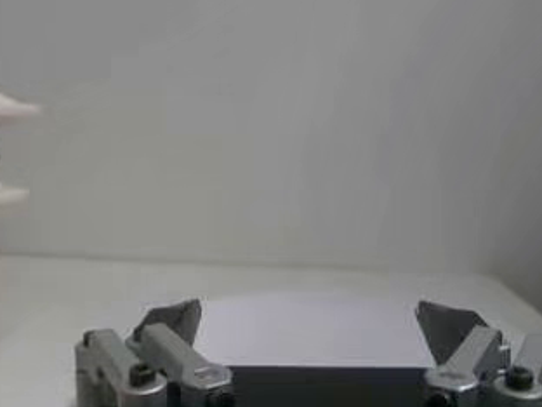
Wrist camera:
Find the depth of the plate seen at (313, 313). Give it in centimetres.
51.0 cm

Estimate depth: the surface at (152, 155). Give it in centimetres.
69.1 cm

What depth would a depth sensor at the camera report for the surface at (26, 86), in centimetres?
67.5 cm

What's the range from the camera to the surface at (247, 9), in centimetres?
65.7 cm

